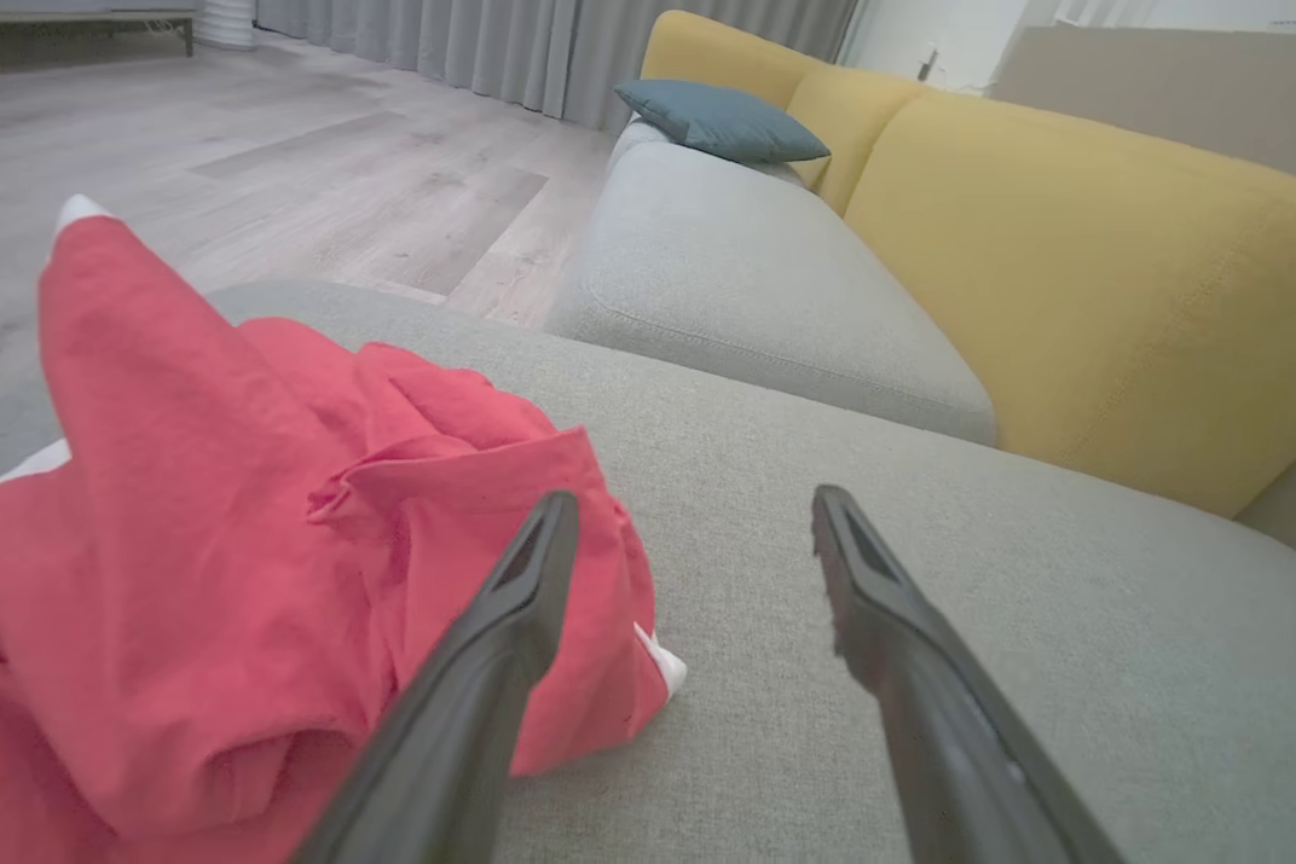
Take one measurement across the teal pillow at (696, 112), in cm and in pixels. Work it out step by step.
True size ≈ 65.1 cm
Endpoints: (616, 87), (827, 155)
Size in the image = √((827 − 616)² + (155 − 87)²) = 222 px
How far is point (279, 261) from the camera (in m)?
1.15
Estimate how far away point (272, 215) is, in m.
1.30
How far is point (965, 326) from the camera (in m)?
0.91
